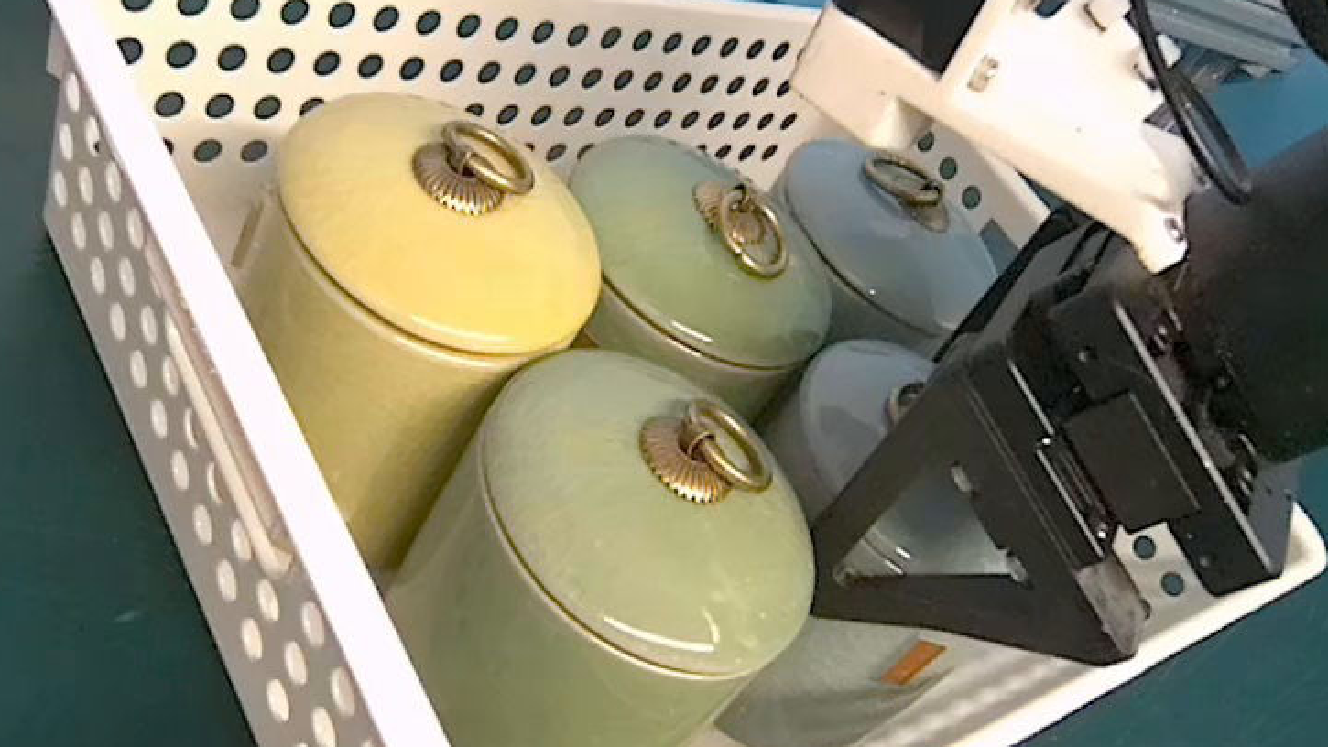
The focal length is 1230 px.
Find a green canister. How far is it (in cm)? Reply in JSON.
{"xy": [594, 588], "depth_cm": 23.2}
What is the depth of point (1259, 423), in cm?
24.2
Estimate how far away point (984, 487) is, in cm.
24.5
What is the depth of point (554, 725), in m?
0.251
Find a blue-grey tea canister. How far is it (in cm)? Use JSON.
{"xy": [832, 709], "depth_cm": 31.5}
